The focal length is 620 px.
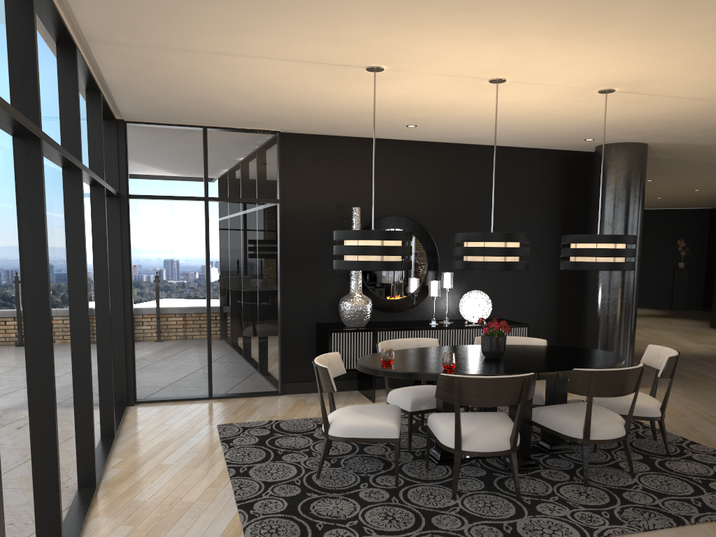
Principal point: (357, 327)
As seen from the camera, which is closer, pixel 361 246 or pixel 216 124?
pixel 361 246

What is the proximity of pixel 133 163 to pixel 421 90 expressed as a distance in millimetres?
2948

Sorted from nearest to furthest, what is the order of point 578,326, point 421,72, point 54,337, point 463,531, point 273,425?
point 54,337, point 463,531, point 421,72, point 273,425, point 578,326

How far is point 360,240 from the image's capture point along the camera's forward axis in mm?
3952

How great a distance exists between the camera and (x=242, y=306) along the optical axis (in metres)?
6.39

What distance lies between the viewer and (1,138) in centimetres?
226

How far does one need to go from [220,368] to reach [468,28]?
4214mm

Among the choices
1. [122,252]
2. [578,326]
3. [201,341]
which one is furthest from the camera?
[578,326]

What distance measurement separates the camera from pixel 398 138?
6.58 meters

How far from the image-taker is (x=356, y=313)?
244 inches

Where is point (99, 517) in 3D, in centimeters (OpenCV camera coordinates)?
(-149, 110, 357)

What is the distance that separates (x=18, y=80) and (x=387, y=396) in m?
3.37

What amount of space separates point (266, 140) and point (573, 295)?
4059 mm

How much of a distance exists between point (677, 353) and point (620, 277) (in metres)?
2.42

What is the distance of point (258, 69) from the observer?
13.5ft

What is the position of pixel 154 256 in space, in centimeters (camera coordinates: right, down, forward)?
(-200, -70, 608)

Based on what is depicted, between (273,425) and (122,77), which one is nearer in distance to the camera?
(122,77)

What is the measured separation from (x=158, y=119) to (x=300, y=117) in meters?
1.35

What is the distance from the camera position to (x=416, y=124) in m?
5.87

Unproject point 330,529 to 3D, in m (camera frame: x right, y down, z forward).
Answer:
(-0.15, 1.12, 3.41)

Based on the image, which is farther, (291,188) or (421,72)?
(291,188)

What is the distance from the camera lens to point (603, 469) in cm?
439

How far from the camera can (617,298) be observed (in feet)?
22.6
